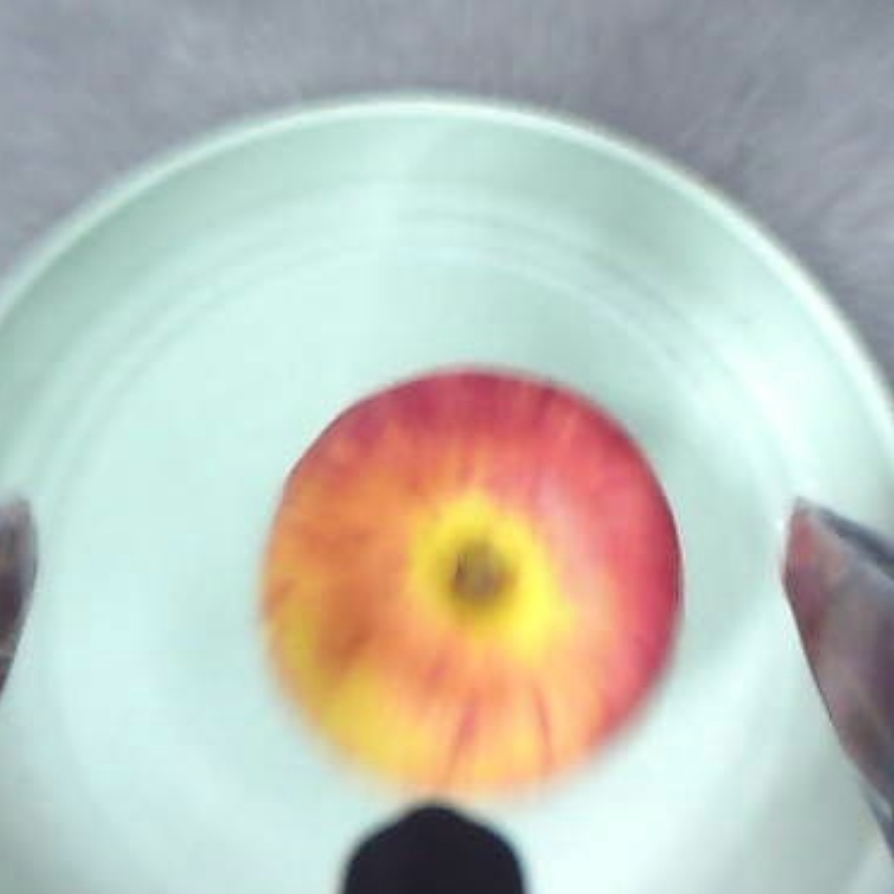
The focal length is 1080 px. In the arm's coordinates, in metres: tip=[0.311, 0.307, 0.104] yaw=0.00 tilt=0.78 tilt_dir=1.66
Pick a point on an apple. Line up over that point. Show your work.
Apple: at (470, 576)
Spot straight below the gripper: (428, 565)
Offset right in the image ≈ 0.006 m
Offset up in the image ≈ -0.001 m
Image right, in the arm's axes = (cos(yaw), sin(yaw)) = (cos(0.00), sin(0.00)) = (1.000, 0.000)
Image up, in the arm's axes = (-sin(yaw), cos(yaw)) = (0.000, 1.000)
Move = offset right × image right + offset up × image up = 0.006 × (1.000, 0.000) + (-0.001) × (0.000, 1.000) = (0.006, -0.001) m
Target = tip + move = (0.311, 0.307) + (0.006, -0.001) = (0.317, 0.306) m
Distance to move = √(0.006² + (-0.001)²) = 0.006 m
Lined up before moving (within 0.02 m)? 0.006 < 0.02, so yes
